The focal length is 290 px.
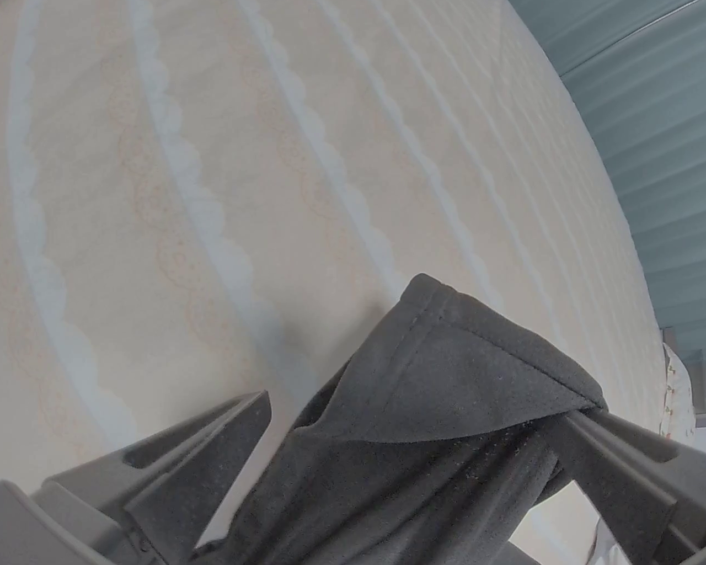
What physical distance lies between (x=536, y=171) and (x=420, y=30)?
9.07 inches

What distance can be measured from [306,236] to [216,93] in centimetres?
9.5

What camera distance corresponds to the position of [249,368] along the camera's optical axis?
0.12 metres

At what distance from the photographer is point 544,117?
398 mm

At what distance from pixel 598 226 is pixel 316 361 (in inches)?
23.42

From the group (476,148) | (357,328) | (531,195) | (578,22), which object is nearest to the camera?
(357,328)

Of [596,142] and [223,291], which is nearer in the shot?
[223,291]

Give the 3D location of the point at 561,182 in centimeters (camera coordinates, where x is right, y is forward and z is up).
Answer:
(32.3, 35.6, 15.3)

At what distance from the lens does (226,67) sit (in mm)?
136

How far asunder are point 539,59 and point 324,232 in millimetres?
888

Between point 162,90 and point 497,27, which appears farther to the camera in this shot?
point 497,27

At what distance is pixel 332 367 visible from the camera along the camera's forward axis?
0.14m

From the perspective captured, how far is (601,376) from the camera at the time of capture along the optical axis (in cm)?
30.7

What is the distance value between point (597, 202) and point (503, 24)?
49.2 cm

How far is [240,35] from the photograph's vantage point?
5.56 inches

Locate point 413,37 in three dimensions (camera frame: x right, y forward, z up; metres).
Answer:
(0.056, 0.233, 0.257)

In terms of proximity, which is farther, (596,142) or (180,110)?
(596,142)

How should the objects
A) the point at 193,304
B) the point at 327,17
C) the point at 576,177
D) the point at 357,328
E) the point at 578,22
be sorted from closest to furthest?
the point at 193,304
the point at 357,328
the point at 327,17
the point at 576,177
the point at 578,22

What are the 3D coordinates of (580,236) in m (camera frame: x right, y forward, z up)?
(0.349, 0.353, 0.066)

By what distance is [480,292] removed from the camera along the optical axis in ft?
0.66

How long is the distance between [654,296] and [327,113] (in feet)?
5.25

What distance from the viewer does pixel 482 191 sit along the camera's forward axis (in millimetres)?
229

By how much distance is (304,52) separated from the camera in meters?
0.16
